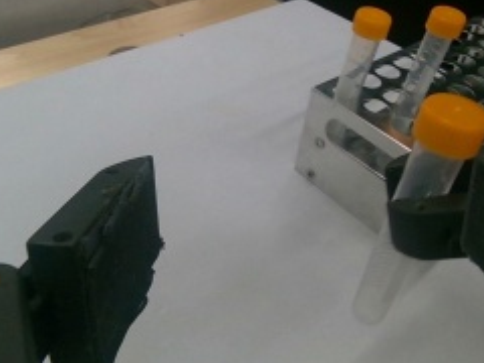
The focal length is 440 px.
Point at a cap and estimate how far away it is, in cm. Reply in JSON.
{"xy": [452, 126], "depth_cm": 12.8}
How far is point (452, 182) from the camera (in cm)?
15.8
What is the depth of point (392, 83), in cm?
30.2
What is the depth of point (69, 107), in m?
0.358
